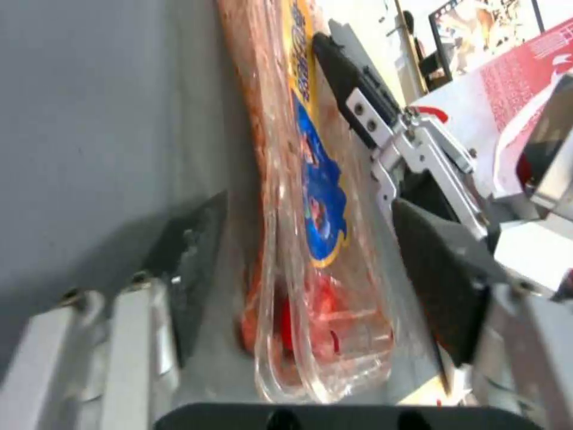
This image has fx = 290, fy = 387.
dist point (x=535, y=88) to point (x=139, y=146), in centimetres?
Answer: 36.4 centimetres
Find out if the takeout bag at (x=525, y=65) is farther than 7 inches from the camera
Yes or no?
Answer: yes
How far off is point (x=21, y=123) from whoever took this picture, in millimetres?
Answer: 78 millimetres
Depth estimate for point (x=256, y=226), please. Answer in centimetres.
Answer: 14.6 centimetres
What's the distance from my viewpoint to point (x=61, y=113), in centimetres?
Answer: 8.7 centimetres
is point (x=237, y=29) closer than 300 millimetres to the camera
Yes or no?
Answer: yes
